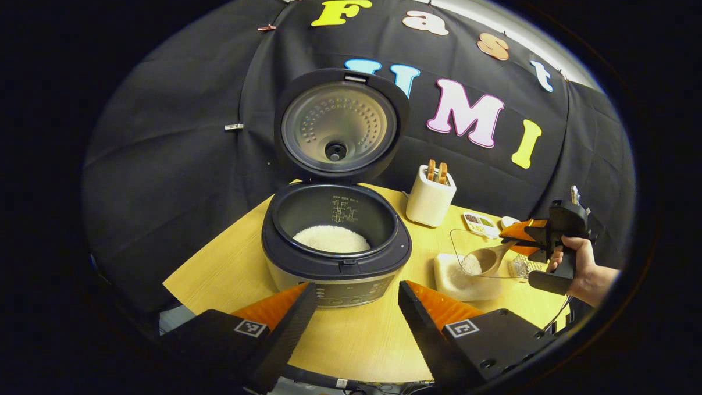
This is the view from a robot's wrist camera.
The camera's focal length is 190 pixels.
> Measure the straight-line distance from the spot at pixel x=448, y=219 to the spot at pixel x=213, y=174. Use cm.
103.8cm.
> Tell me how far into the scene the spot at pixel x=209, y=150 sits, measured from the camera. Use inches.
24.8in.
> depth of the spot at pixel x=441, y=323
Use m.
0.072m.
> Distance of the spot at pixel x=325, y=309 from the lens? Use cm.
27.0cm.
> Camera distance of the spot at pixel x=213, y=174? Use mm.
690mm.
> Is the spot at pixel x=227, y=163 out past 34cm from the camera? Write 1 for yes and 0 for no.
1
